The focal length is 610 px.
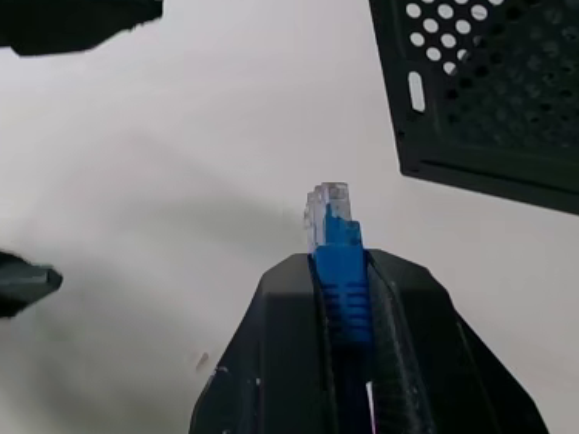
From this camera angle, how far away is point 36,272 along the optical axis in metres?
0.146

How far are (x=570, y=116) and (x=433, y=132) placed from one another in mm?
50

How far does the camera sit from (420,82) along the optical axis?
21.5 centimetres

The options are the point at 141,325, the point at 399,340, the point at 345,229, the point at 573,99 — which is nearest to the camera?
the point at 399,340

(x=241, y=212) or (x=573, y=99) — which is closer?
(x=573, y=99)

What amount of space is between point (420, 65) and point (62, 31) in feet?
0.382

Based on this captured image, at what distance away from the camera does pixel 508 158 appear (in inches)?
8.62

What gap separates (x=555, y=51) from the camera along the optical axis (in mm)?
181

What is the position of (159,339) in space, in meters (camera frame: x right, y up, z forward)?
(-0.048, -0.045, 0.224)

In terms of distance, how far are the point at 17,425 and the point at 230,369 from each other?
0.583 ft

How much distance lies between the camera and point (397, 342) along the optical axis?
0.234 ft

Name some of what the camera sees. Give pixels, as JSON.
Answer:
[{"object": "blue ethernet cable", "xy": [343, 281]}]

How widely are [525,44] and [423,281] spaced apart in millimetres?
130

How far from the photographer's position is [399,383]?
68mm

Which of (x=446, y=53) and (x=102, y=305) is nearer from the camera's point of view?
(x=446, y=53)

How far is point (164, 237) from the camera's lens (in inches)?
10.14

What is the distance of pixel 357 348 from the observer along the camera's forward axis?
82 millimetres

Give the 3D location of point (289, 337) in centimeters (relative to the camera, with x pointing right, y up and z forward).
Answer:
(0.0, -1.4, 7.1)
